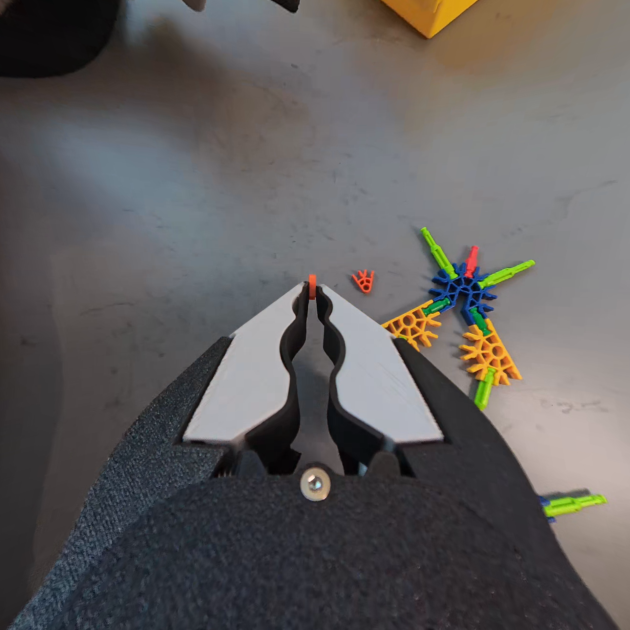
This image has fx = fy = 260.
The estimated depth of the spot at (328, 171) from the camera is 179 mm.
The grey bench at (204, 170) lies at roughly 182 mm from the camera.
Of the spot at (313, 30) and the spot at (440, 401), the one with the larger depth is the spot at (313, 30).
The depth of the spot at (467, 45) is 192 mm.
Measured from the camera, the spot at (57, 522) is 147 mm away.
